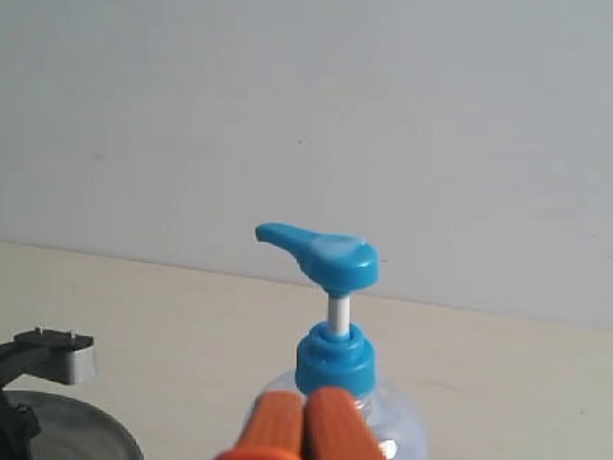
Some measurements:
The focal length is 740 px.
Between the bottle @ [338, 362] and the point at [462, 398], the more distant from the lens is the point at [462, 398].
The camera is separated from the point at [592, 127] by 65.6 cm.
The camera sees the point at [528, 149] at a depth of 68.0 cm.
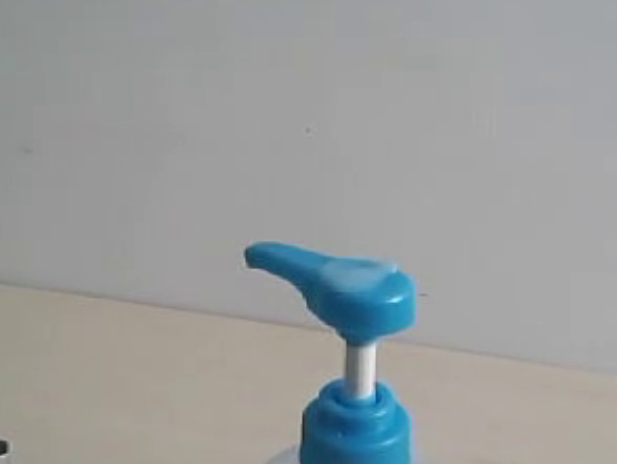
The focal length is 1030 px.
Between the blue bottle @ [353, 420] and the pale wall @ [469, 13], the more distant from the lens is the pale wall.
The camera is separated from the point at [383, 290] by 30.0 cm.
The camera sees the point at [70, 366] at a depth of 77.4 cm.
